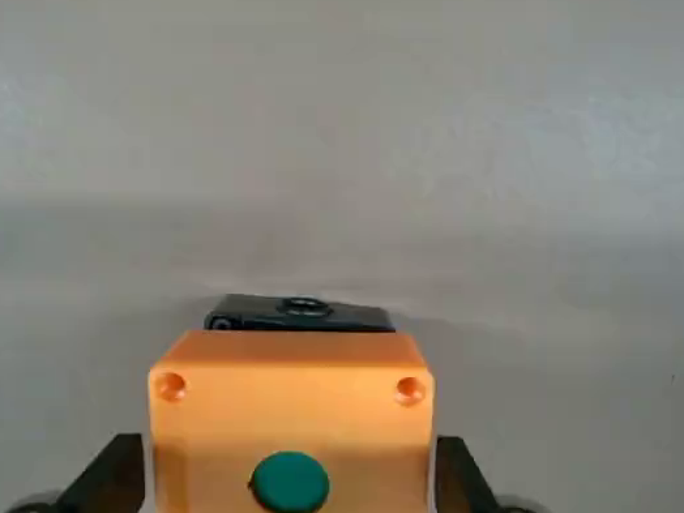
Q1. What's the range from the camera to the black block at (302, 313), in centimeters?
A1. 18.9 cm

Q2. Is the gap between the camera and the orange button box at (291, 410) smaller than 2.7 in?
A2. no

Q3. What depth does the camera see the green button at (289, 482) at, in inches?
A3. 5.3 in

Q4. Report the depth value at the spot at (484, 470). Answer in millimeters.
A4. 224 mm

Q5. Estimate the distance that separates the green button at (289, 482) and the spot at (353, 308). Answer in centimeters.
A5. 8.5 cm

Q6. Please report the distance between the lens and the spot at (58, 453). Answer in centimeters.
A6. 21.5 cm

